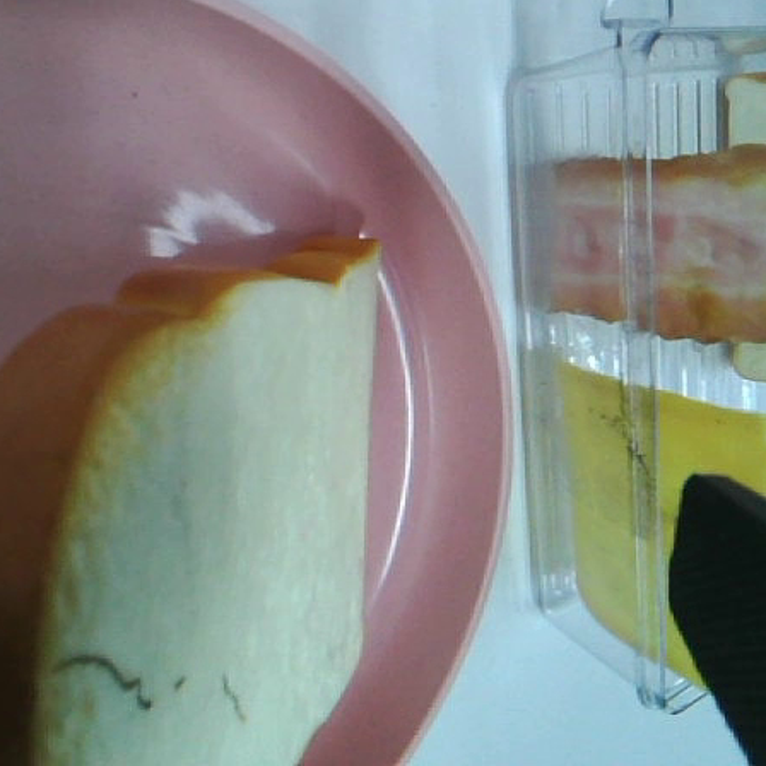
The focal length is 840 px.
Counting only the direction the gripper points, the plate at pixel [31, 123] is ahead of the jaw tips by 7 cm.
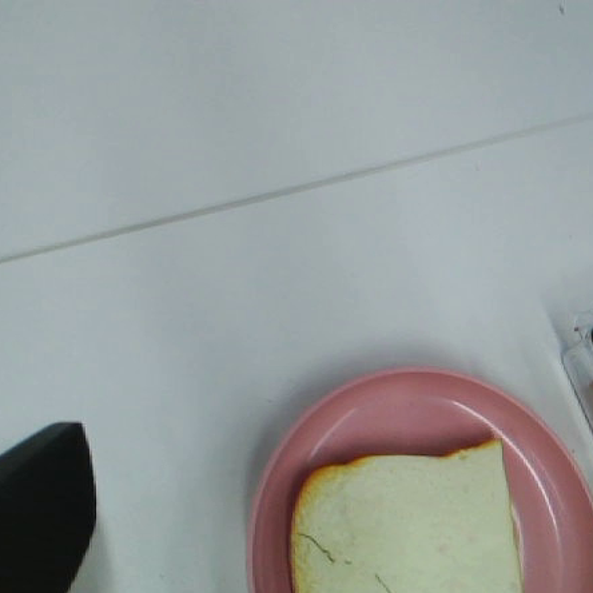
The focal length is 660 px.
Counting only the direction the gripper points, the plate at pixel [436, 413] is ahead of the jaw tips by 26 cm.
